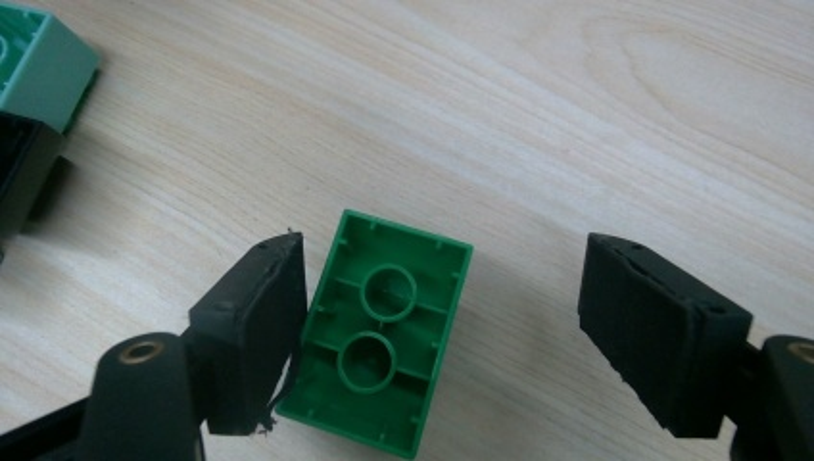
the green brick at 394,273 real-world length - 1.7in
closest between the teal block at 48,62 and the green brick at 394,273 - the green brick
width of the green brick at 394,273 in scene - 1.1in
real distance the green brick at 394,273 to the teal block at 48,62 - 4.8in
